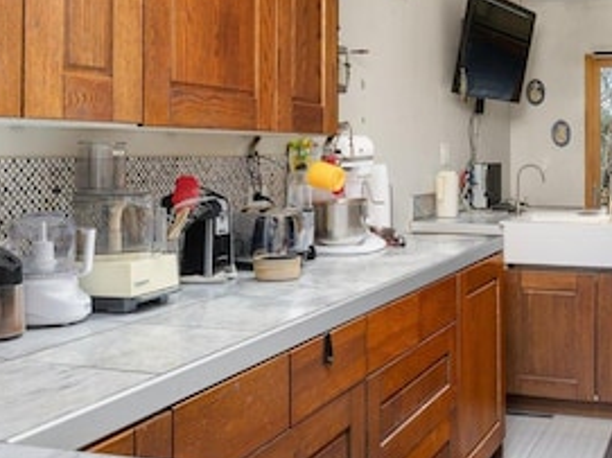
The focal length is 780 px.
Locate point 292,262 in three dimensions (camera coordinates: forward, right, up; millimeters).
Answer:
(2171, -28, -88)

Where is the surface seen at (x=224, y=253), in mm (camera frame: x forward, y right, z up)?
(2206, -207, -62)

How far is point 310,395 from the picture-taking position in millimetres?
1686

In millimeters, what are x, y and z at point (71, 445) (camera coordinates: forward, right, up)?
(1102, -288, -272)

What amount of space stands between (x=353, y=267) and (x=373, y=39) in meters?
1.47

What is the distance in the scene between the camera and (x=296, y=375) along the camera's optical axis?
5.36 ft

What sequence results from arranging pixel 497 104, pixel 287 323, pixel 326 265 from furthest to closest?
pixel 497 104 > pixel 326 265 > pixel 287 323

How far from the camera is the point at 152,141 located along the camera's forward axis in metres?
2.33

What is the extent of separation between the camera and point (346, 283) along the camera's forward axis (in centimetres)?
208

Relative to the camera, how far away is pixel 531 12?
4.87 meters

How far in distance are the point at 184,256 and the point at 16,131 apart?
502 mm

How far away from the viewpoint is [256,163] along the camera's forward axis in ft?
9.15

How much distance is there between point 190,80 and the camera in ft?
6.19

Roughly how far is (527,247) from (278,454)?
225 centimetres

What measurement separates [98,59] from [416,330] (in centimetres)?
115

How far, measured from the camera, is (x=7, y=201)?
1.88 metres

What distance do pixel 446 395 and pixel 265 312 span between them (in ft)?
3.35

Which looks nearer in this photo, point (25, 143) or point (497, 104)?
point (25, 143)

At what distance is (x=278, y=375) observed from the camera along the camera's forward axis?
1571 mm

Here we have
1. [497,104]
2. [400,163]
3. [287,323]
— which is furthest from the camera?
[497,104]

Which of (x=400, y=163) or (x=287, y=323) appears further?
(x=400, y=163)

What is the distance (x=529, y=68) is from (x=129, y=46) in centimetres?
429

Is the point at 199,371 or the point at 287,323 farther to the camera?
the point at 287,323
